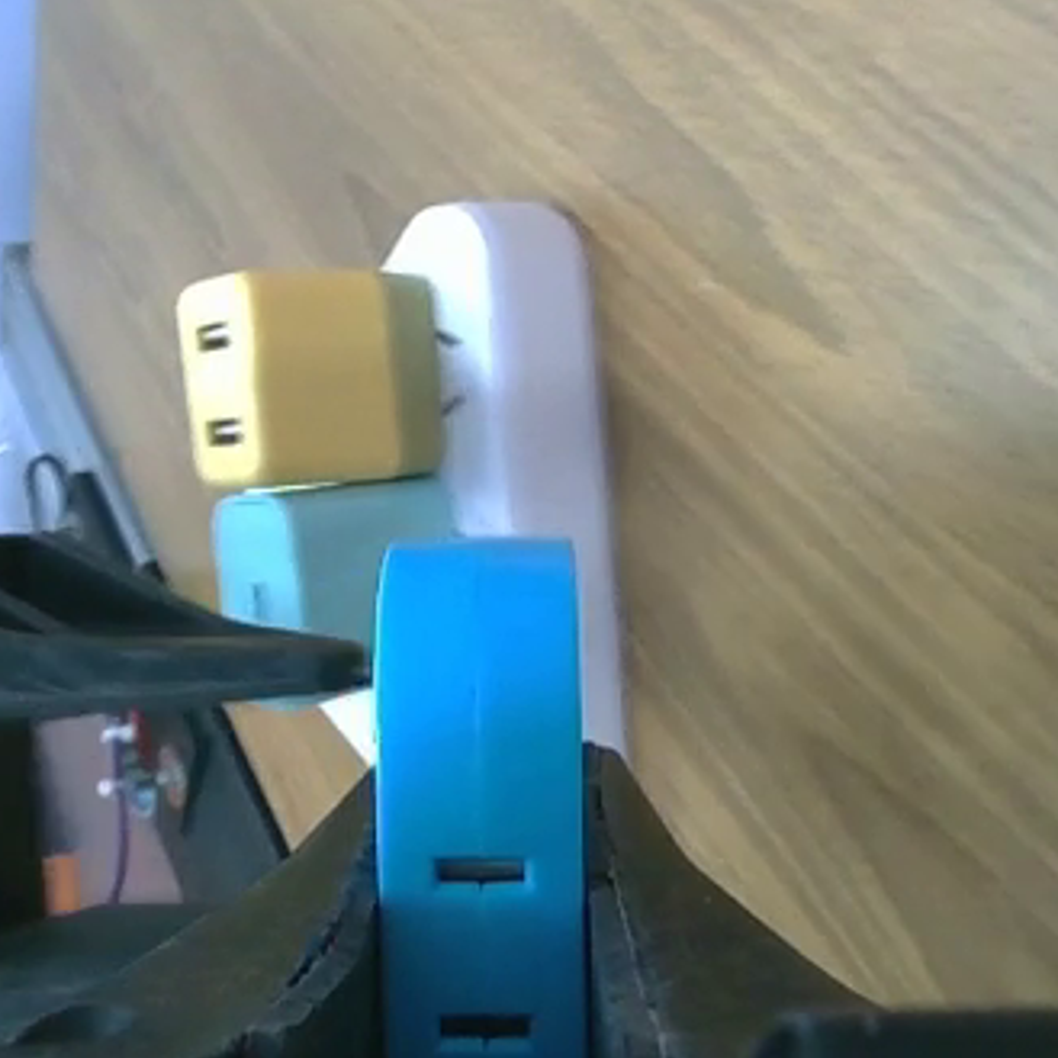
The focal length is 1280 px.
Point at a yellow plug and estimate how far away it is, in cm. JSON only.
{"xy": [310, 361], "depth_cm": 23.9}
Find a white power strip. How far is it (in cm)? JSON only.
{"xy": [503, 265], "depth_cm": 25.1}
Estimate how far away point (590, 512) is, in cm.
26.9
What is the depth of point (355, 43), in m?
0.34
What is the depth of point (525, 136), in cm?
28.1
